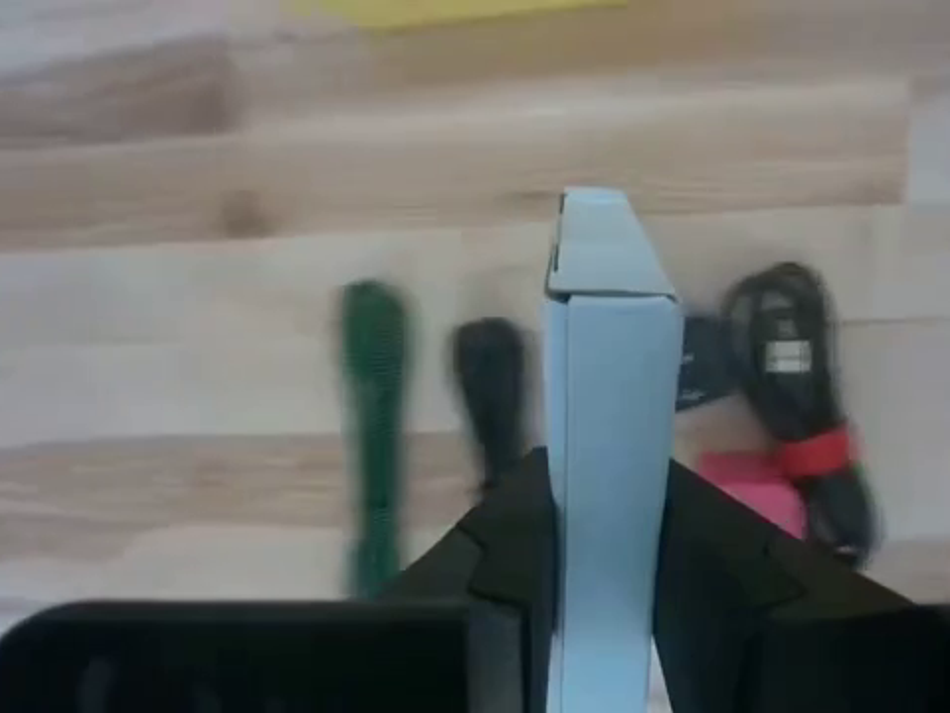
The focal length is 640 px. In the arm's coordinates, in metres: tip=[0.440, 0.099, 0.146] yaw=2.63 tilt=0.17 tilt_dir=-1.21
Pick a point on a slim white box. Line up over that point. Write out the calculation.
Slim white box: at (602, 418)
Where the gripper would land: (598, 469)
Offset right in the image ≈ 0.001 m
Offset up in the image ≈ 0.019 m
Image right, in the arm's axes = (cos(yaw), sin(yaw)) = (cos(2.63), sin(2.63)) = (-0.872, 0.490)
Image up, in the arm's axes = (-sin(yaw), cos(yaw)) = (-0.490, -0.872)
Move = offset right × image right + offset up × image up = 0.001 × (-0.872, 0.490) + 0.019 × (-0.490, -0.872) = (-0.010, -0.016) m
New position = tip + move = (0.440, 0.099) + (-0.010, -0.016) = (0.430, 0.083) m
Distance to move = √((-0.010)² + (-0.016)²) = 0.019 m
Lined up already (within 0.02 m)? 0.019 < 0.02, so yes
